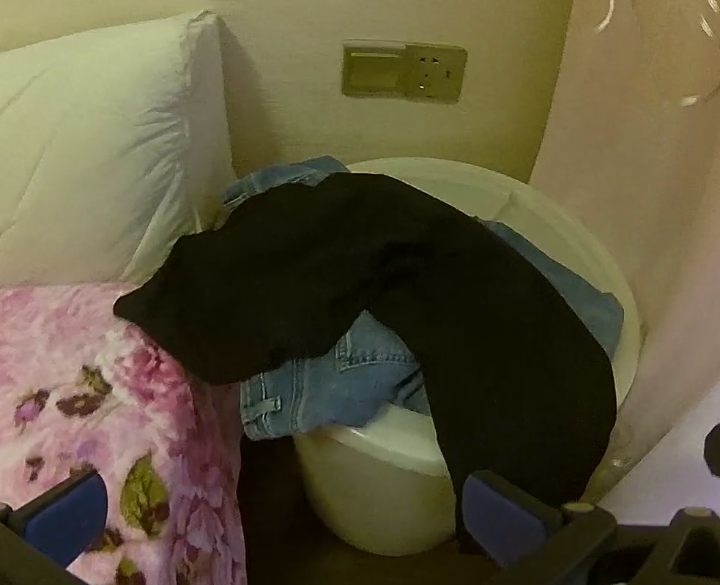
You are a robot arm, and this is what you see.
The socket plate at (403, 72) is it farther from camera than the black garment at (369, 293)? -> Yep.
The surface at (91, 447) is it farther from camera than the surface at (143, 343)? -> Nope.
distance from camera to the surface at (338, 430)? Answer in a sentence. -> In camera coordinates, the surface at (338, 430) has a depth of 488 millimetres.
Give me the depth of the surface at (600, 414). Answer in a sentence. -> The surface at (600, 414) has a depth from the camera of 521 millimetres.
